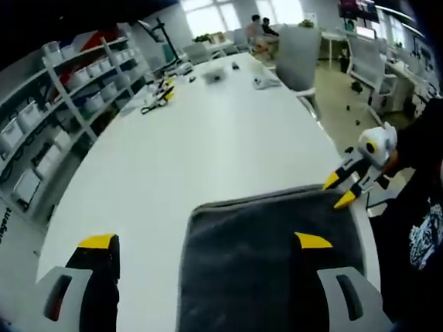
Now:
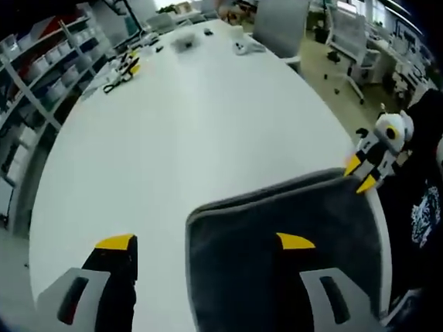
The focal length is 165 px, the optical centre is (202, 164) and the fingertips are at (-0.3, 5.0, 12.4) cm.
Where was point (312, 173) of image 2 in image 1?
[297, 187]
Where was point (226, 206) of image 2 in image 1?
[220, 206]
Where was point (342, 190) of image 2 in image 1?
[321, 202]
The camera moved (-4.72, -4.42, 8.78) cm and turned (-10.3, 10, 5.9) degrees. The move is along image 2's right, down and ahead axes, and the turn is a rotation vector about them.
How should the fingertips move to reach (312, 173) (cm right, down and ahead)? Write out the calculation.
Match in image 1: (297, 187)
Lens distortion: too large to triangulate
Depth by eye ≈ 24.0 cm
Right of the camera ≈ 19.3 cm
Down from the camera ≈ 1.6 cm
Offset = (right, down, depth) - fingertips = (19.3, 1.6, 24.0) - (-0.3, 5.0, 12.4) = (19.6, -3.4, 11.6) cm
Between the fingers? no
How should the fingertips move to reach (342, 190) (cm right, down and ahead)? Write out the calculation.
Match in image 1: (321, 202)
Lens distortion: too large to triangulate
Depth by eye ≈ 19.9 cm
Right of the camera ≈ 23.6 cm
Down from the camera ≈ 4.4 cm
Offset = (right, down, depth) - fingertips = (23.6, 4.4, 19.9) - (-0.3, 5.0, 12.4) = (23.9, -0.6, 7.5) cm
Between the fingers? no
